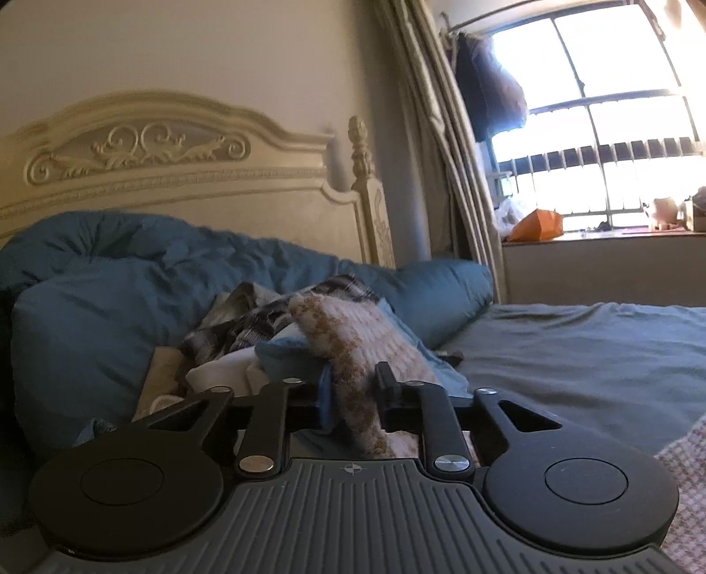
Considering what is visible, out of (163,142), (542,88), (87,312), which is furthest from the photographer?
(542,88)

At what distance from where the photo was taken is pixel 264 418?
0.080m

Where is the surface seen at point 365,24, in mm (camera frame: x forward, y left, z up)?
(1443, -66, 1525)

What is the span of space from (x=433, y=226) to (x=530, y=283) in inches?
21.86

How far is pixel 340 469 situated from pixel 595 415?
411mm

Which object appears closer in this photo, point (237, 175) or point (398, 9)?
point (237, 175)

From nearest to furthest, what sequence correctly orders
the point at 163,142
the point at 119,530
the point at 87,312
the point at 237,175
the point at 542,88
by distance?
the point at 119,530, the point at 87,312, the point at 163,142, the point at 237,175, the point at 542,88

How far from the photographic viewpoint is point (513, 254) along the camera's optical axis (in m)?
1.527

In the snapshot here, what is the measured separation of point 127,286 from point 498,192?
7.462 ft

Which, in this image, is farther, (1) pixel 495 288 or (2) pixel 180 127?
(1) pixel 495 288

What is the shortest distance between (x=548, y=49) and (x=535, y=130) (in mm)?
638

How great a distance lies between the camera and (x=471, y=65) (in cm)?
154.3

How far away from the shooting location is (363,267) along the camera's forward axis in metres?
0.887

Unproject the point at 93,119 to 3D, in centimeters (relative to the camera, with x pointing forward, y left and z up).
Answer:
(61.5, 72.8, 48.0)

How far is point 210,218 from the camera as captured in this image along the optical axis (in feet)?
3.045

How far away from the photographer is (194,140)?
2.920 feet

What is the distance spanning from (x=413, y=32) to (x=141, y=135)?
1454mm

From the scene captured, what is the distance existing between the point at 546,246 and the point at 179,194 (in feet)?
5.048

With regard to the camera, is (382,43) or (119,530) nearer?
(119,530)

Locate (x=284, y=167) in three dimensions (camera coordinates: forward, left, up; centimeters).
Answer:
(110.7, 24.6, 44.3)

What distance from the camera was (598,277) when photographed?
3.895 ft

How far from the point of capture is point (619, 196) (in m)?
1.500

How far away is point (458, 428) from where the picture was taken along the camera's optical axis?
7.6cm
